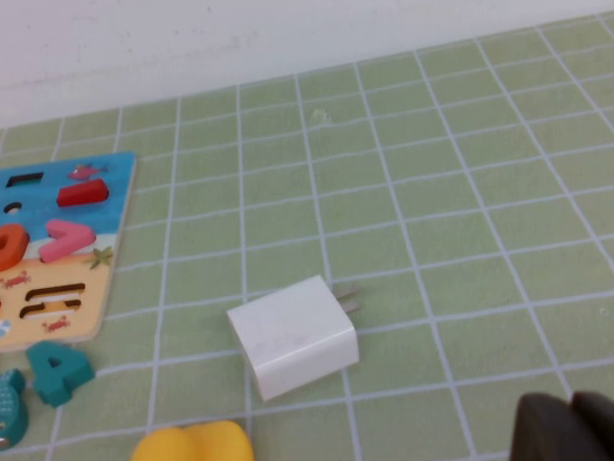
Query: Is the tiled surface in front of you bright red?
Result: No, the tiles are a muted grey-green with pale grout lines.
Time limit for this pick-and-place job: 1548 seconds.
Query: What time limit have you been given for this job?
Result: 1548 seconds
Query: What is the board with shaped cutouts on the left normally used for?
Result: Fitting matching shaped pieces into it
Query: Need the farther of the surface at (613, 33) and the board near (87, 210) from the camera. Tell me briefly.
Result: I think the surface at (613, 33).
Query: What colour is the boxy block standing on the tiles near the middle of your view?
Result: The boxy block is white.
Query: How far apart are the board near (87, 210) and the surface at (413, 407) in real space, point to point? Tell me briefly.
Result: Straight line: 280 mm.
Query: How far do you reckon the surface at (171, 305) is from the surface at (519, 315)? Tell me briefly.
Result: ~201 mm
